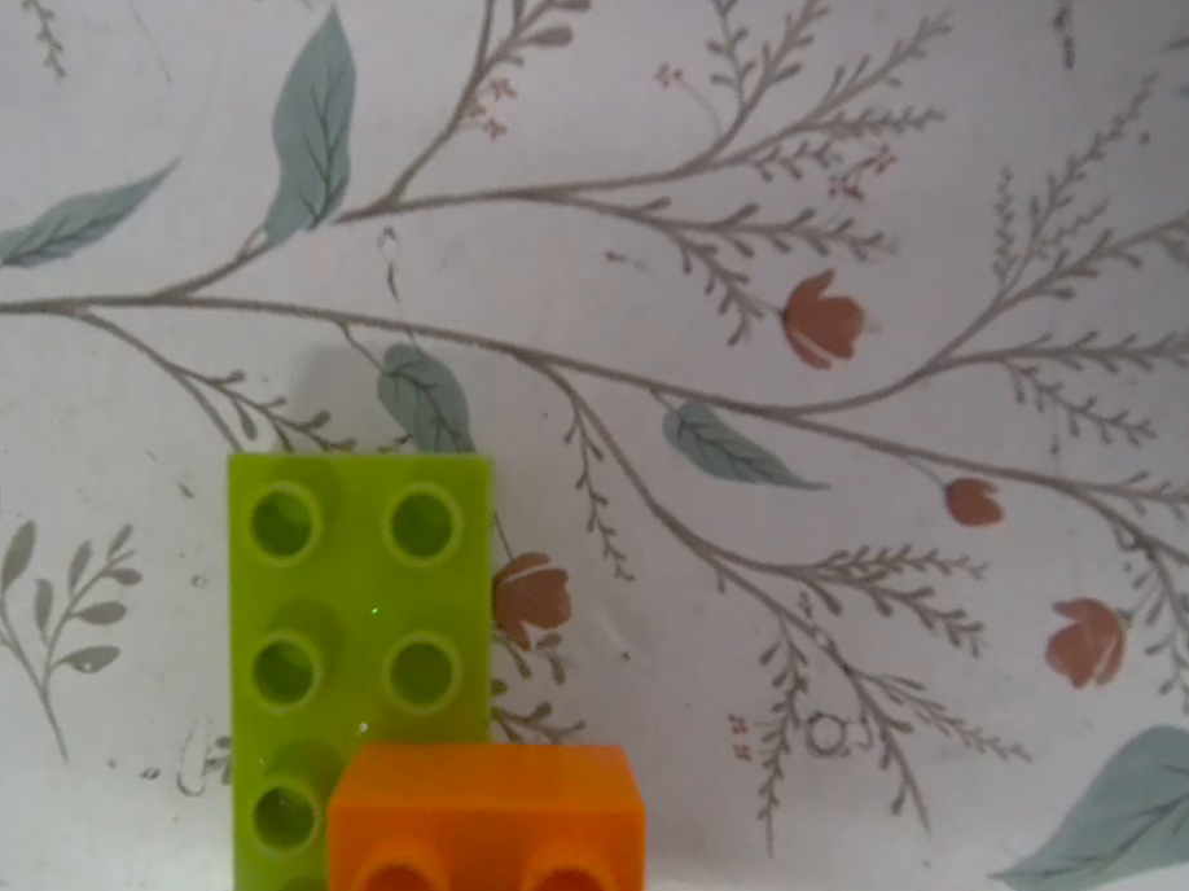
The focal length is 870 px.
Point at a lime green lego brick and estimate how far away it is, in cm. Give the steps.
Position in the image: (362, 619)
Edge pixels: (232, 727), (487, 727)
Apparent size = 487 - 232 = 255 px
Real size ≈ 3.0 cm
Distance from the camera = focal length × real size / apparent size = 870 × 3.0 / 255 = 10.2 cm
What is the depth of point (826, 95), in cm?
11.8
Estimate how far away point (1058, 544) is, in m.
0.122
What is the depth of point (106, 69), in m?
0.120
